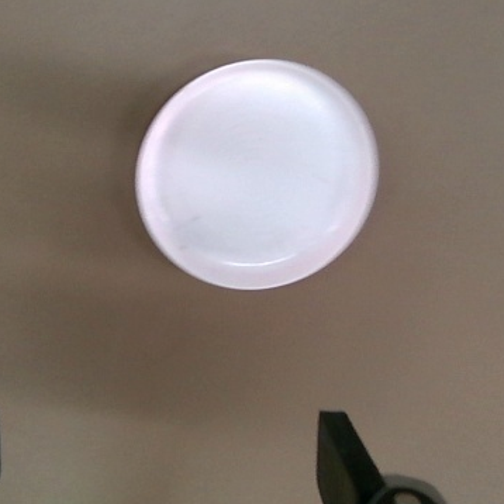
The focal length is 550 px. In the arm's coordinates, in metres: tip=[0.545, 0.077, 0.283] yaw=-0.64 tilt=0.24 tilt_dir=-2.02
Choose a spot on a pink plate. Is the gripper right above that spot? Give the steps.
Pink plate: at (256, 173)
Going straight down, the gripper lands at: (164, 176)
Gap right in the picture ≈ 0.074 m
Gap up in the picture ≈ -0.001 m
Picture right, in the arm's axes = (cos(yaw), sin(yaw)) = (cos(-0.64), sin(-0.64)) = (0.802, -0.597)
Picture up, in the arm's axes = (-sin(yaw), cos(yaw)) = (0.597, 0.802)
Move = gap right · picture right + gap up · picture up = 0.074 · (0.802, -0.597) + (-0.001) · (0.597, 0.802) = (0.059, -0.045) m
New position = tip + move = (0.545, 0.077) + (0.059, -0.045) = (0.604, 0.032) m
Length of the move = √(0.059² + (-0.045)²) = 0.074 m
Lined up (within 0.02 m)? 0.074 ≥ 0.02, so no
